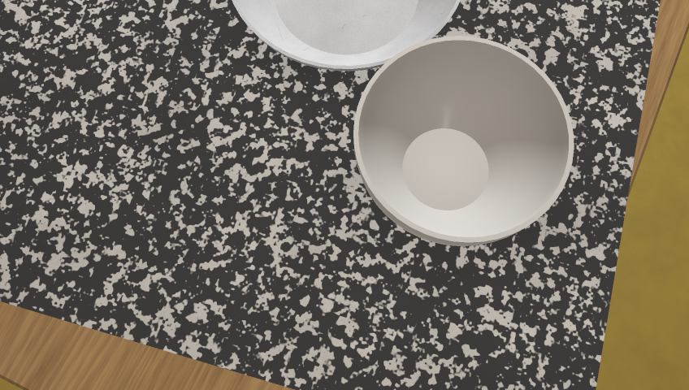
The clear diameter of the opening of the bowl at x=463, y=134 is 0.106 m.
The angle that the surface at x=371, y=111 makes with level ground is 74°.
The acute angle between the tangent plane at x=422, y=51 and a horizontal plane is 87°.
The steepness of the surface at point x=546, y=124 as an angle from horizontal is 76°.
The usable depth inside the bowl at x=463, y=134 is 0.057 m.
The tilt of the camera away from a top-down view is 15°.
